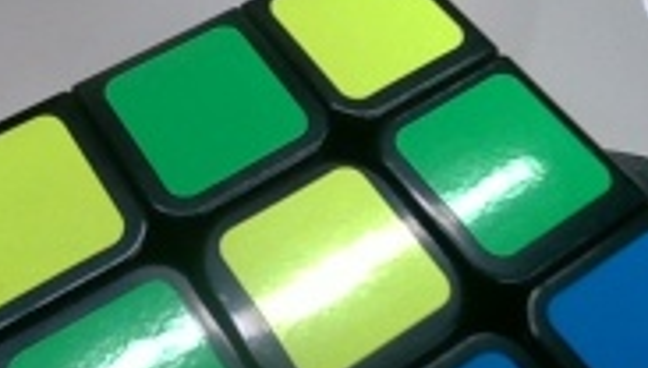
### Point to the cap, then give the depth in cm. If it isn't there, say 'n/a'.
n/a

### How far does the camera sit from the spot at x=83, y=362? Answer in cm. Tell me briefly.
The camera sees the spot at x=83, y=362 at a depth of 6.4 cm.

